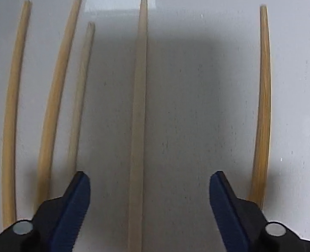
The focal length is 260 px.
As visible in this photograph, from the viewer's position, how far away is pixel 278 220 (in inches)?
5.30

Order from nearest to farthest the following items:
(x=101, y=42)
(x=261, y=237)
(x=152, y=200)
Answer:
1. (x=261, y=237)
2. (x=152, y=200)
3. (x=101, y=42)

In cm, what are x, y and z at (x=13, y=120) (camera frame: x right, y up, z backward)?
(-8.8, 0.3, -14.5)

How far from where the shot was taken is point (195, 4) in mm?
166

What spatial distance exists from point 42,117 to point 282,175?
147mm

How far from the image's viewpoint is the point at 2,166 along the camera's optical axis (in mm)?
138

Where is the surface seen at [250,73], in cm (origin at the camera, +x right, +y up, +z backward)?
(6.1, 3.3, -15.5)

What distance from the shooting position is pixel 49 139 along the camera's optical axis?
0.470 feet

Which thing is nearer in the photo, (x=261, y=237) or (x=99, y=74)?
(x=261, y=237)

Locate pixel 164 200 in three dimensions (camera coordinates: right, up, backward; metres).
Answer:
(0.005, -0.040, -0.137)

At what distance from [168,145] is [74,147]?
5.3 centimetres

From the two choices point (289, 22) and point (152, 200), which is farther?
point (289, 22)

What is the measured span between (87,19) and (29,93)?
0.062 meters

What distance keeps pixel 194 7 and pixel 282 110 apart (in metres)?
0.090

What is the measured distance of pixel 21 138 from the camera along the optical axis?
143 mm

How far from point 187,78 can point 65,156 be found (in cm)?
8.5

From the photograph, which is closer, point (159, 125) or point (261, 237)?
point (261, 237)

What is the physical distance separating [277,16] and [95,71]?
13.6 cm

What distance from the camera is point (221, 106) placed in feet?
0.491

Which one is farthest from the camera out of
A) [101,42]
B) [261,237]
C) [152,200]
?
[101,42]

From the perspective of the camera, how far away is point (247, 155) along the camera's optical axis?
0.143 meters

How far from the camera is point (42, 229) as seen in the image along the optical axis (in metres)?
0.075

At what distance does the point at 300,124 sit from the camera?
0.148 m
